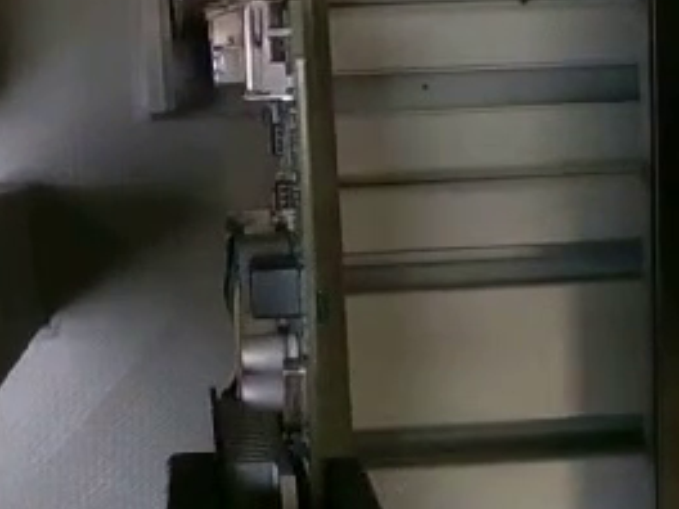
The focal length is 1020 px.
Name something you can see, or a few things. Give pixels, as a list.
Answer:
- gpu (289, 194)

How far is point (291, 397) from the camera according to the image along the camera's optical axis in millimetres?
146

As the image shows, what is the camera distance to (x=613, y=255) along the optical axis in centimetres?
23.7

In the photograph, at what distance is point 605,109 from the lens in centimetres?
23.3

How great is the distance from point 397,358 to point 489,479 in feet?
0.11

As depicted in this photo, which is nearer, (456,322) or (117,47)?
(117,47)

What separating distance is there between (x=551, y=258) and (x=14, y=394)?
122 mm

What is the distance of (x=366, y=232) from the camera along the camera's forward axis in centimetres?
22.8

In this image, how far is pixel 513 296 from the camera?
9.23 inches

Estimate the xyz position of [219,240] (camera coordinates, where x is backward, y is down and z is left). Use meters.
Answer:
(-0.218, -0.003, 0.026)

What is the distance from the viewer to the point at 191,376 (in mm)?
219

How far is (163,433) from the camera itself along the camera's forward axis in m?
0.22

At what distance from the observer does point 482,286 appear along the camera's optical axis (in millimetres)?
233

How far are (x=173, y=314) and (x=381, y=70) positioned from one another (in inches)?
2.77

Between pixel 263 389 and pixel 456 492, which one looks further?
pixel 456 492

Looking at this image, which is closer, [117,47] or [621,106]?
[117,47]

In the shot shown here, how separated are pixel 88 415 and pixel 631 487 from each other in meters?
0.12

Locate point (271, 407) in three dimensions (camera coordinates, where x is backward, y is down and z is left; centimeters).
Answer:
(-14.7, 2.2, 1.0)
